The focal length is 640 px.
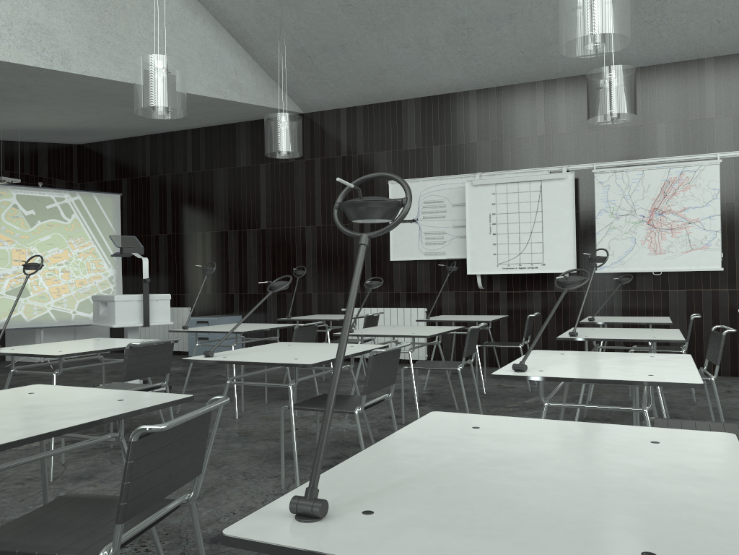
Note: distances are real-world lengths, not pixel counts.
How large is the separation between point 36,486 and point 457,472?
2.85 metres

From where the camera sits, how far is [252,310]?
3236mm

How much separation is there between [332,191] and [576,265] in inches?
125

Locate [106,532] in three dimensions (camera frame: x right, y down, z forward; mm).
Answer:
(-634, 614, 1543)

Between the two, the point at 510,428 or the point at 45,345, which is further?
the point at 45,345

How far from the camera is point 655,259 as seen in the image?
21.8ft

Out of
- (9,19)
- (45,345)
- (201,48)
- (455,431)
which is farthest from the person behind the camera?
(201,48)

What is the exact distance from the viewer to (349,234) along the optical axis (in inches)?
44.6

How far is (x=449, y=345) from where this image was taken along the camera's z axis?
300 inches

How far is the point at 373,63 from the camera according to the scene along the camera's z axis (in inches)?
287

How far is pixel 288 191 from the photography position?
28.0 ft

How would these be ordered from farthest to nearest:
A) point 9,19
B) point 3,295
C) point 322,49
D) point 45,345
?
point 3,295 → point 322,49 → point 9,19 → point 45,345

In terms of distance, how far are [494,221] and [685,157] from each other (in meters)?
2.04

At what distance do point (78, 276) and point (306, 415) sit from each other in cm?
498

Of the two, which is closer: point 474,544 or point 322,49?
point 474,544

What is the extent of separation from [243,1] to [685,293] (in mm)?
5419

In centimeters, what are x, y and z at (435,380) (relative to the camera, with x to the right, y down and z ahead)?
(67, 105, 650)

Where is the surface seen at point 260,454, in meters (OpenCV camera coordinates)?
(-0.64, 1.04, 3.77)

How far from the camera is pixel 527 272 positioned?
276 inches

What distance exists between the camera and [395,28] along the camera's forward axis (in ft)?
21.9

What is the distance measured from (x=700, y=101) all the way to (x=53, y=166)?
8.69 metres

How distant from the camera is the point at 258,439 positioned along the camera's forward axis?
13.6ft
